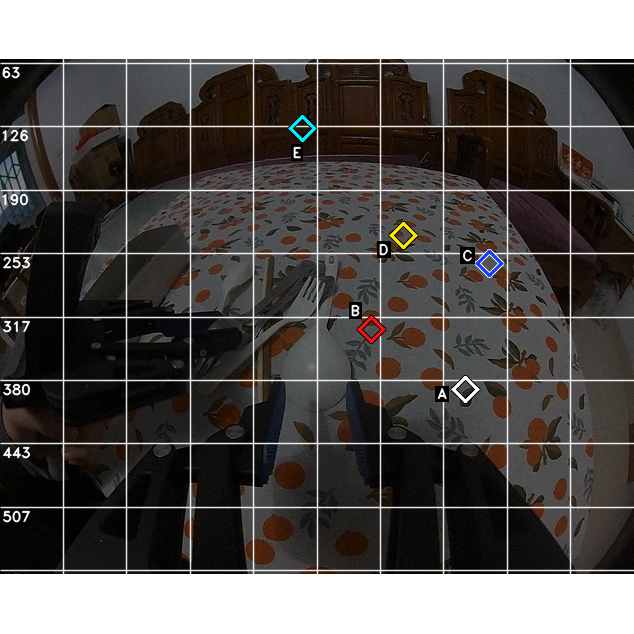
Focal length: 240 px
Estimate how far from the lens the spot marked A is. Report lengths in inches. 6.6 in
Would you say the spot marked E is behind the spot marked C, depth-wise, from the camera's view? yes
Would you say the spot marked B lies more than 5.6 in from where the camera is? yes
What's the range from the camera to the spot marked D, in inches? 12.0 in
